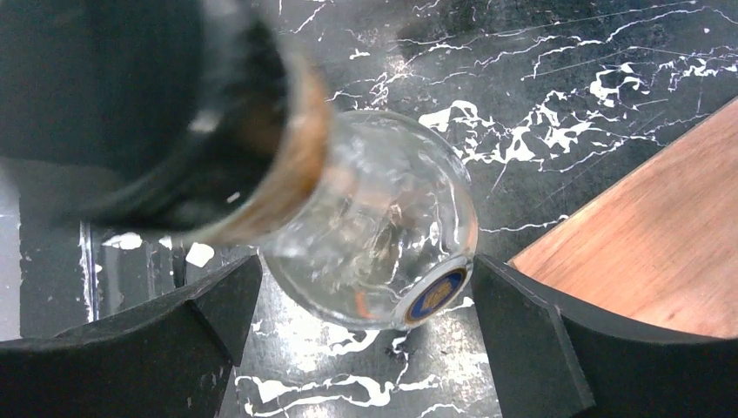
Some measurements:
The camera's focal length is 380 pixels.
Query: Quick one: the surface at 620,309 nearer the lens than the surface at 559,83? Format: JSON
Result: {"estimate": true}
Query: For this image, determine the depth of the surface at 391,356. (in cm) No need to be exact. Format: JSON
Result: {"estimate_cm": 27}
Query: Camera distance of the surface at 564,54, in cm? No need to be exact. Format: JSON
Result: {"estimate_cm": 30}
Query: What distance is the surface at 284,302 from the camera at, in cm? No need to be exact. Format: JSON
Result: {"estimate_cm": 28}
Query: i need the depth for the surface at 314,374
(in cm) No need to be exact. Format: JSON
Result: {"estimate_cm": 27}
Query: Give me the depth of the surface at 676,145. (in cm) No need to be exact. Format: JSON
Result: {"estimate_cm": 28}
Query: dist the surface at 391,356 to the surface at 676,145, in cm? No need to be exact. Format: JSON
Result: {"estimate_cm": 26}
